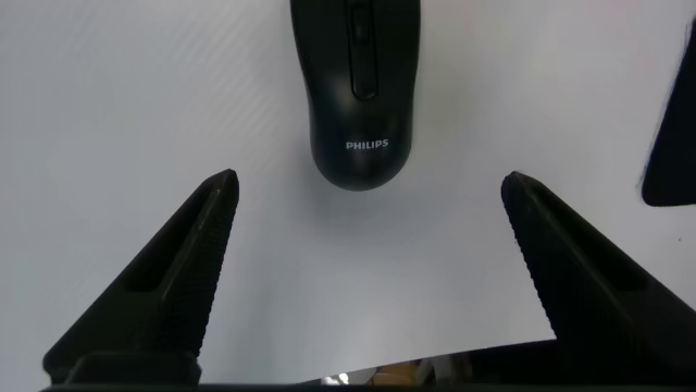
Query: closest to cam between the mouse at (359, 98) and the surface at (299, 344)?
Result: the mouse at (359, 98)
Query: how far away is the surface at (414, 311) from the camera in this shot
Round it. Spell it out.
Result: twenty-six centimetres
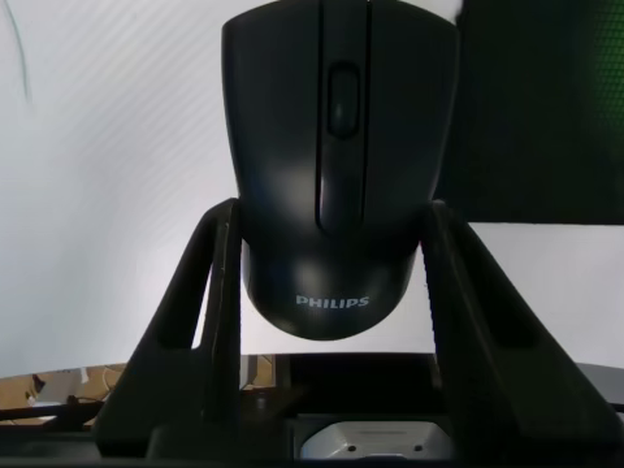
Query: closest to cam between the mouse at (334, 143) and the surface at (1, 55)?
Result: the mouse at (334, 143)
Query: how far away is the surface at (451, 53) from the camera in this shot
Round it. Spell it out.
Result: ten centimetres
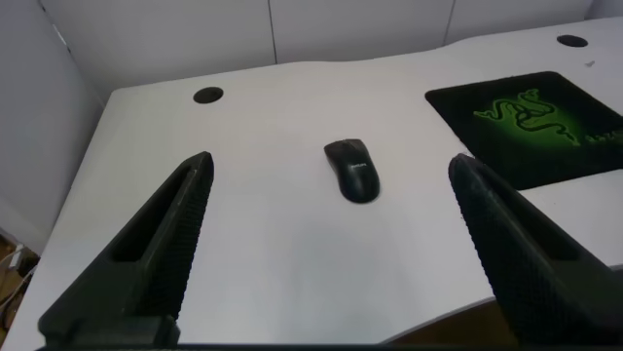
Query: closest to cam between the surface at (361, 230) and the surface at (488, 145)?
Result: the surface at (361, 230)
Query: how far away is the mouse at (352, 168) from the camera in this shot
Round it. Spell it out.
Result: forty-two centimetres
